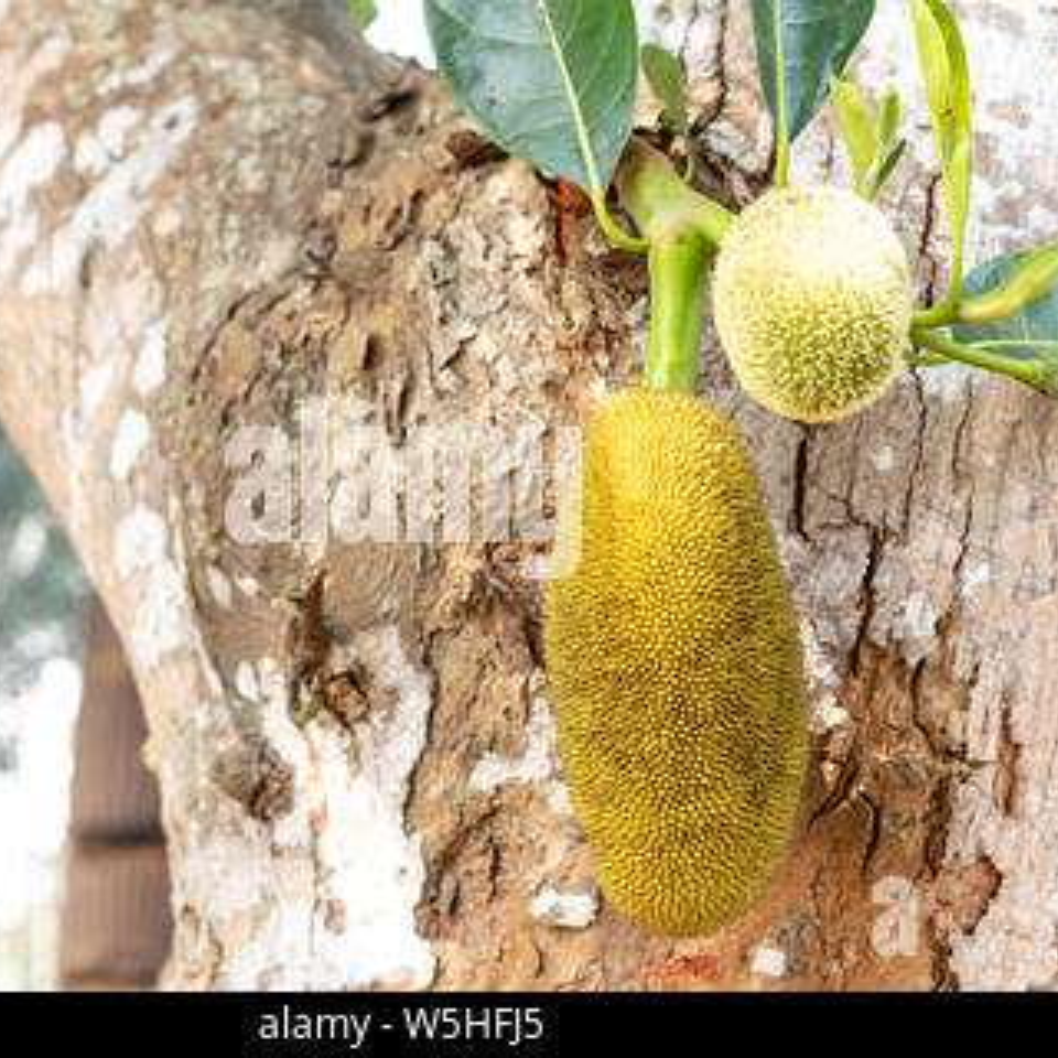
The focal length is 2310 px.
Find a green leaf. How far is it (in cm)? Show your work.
Position in the image: (669, 90)
Endpoints: (652, 44), (692, 166)
Size in pixels = sqrt((692 - 652)^2 + (166 - 44)^2) = 128 px
Real size: about 4.4 cm
Depth = focal length * real size / size in pixels = 2310 * 4.4 / 128 = 79.4 cm
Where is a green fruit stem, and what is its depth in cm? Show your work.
Position in the image: (980, 358)
Endpoints: (910, 335), (1043, 378)
Size in pixels = sqrt((1043 - 910)^2 + (378 - 335)^2) = 140 px
Real size: about 4.5 cm
Depth = focal length * real size / size in pixels = 2310 * 4.5 / 140 = 74.2 cm
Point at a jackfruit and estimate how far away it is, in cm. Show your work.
Position in the image: (676, 662)
Endpoints: (649, 391), (695, 934)
Size in pixels = sqrt((695 - 649)^2 + (934 - 391)^2) = 545 px
Real size: about 16.6 cm
Depth = focal length * real size / size in pixels = 2310 * 16.6 / 545 = 70.4 cm
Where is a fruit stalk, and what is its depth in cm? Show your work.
Position in the image: (676, 312)
Endpoints: (672, 391), (682, 236)
Size in pixels = sqrt((682 - 672)^2 + (391 - 236)^2) = 155 px
Real size: about 5.2 cm
Depth = focal length * real size / size in pixels = 2310 * 5.2 / 155 = 77.5 cm
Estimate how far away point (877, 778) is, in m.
0.797
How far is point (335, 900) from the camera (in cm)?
87.4
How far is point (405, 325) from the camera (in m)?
0.883
